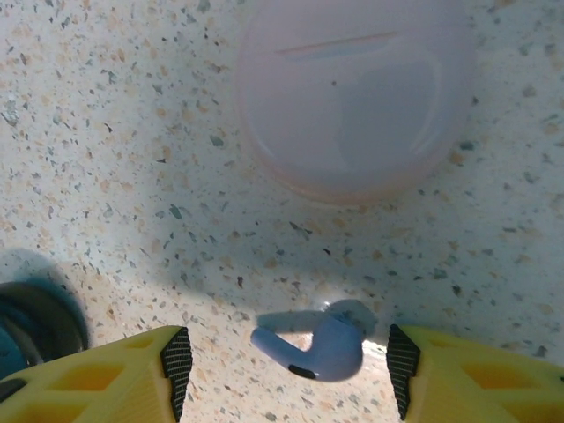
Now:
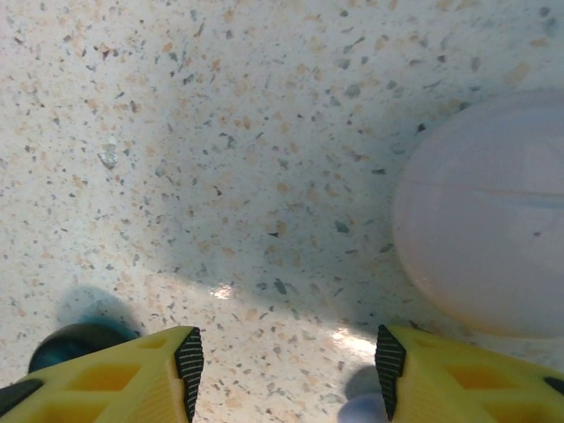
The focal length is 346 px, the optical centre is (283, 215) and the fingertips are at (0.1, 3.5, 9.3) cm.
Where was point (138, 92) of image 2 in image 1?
[25, 44]
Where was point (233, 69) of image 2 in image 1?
[102, 4]
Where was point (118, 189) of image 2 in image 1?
[24, 144]
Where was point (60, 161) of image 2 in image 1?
out of view
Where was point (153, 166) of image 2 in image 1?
[50, 114]
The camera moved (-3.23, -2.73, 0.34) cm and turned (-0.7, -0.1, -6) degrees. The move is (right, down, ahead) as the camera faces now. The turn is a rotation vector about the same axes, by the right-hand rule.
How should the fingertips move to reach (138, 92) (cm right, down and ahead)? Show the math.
Match in image 1: (25, 44)
Lens distortion: small
With the camera's turn undone = (25, 44) rotated by (0.7, 0.1, 6) degrees = (44, 13)
Shift in x = 44 - 138 = -94 px
Pixels from centre = 44 - 283 = -239 px
Depth = (focal length · move right - pixels from centre · move ahead) / shift = (346 · (-3.23) - (-239) · 0.34) / (-94) = (-1117.58 - (-81.26)) / (-94) = -1036.32 / (-94) = 11.0 cm
Right of the camera = (x - centre x) · depth / focal length = (138 - 283) · 11.0 / 346 = -4.6 cm
Down from the camera = (y - centre y) · depth / focal length = (92 - 215) · 11.0 / 346 = -3.9 cm
From the fingertips = (right, down, depth) - fingertips = (-4.6, -3.9, 11.0) - (0.1, 3.5, 9.3) = (-4.7, -7.4, 1.7) cm
Between the fingers? no
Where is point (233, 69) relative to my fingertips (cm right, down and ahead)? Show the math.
Match in image 1: (102, 4)
Lens distortion: small
With the camera's turn undone = (102, 4) rotated by (0.7, 0.1, 6) degrees = (125, -20)
Shift in x = 125 - 233 = -108 px
Pixels from centre = 125 - 283 = -158 px
Depth = (focal length · move right - pixels from centre · move ahead) / shift = (346 · (-3.23) - (-158) · 0.34) / (-108) = (-1117.58 - (-53.72)) / (-108) = -1063.86 / (-108) = 9.9 cm
Right of the camera = (x - centre x) · depth / focal length = (233 - 283) · 9.9 / 346 = -1.4 cm
Down from the camera = (y - centre y) · depth / focal length = (69 - 215) · 9.9 / 346 = -4.2 cm
From the fingertips = (right, down, depth) - fingertips = (-1.4, -4.2, 9.9) - (0.1, 3.5, 9.3) = (-1.5, -7.7, 0.6) cm
Between the fingers? no
